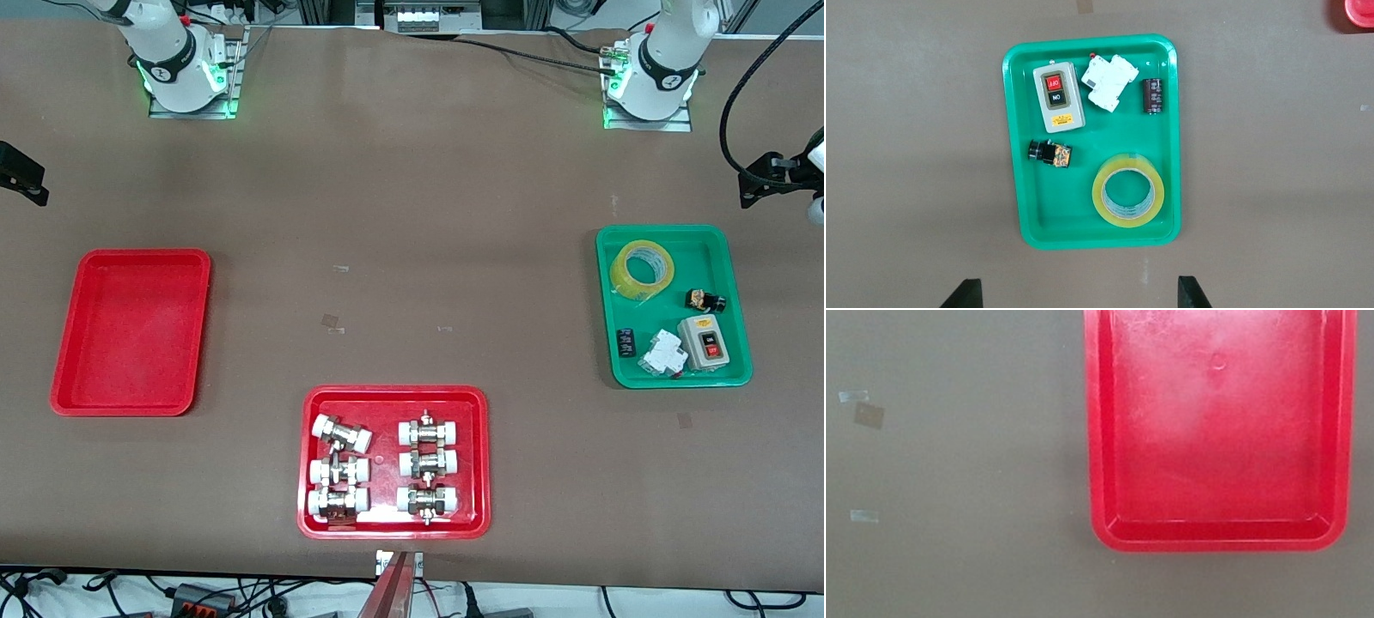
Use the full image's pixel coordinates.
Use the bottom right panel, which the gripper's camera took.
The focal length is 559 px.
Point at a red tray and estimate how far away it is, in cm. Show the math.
Pixel: (1100, 382)
Edges: (1087, 383), (1353, 383)
Span in the image = 1353 - 1087 = 266 px
Real span ~ 26.2 cm
Depth = focal length * real span / span in the image = 559 * 26.2 / 266 = 55.1 cm
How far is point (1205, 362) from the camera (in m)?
0.574
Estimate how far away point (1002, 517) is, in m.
0.609
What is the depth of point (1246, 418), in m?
0.583
